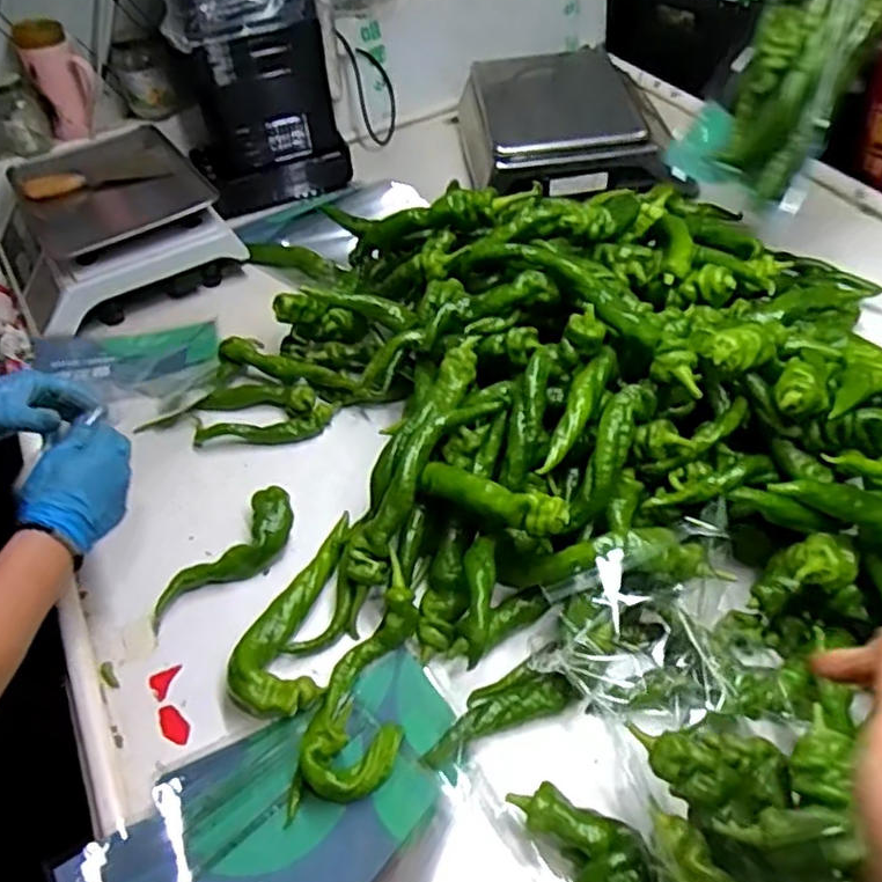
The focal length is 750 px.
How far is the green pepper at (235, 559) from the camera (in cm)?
75.0
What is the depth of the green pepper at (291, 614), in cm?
69.9
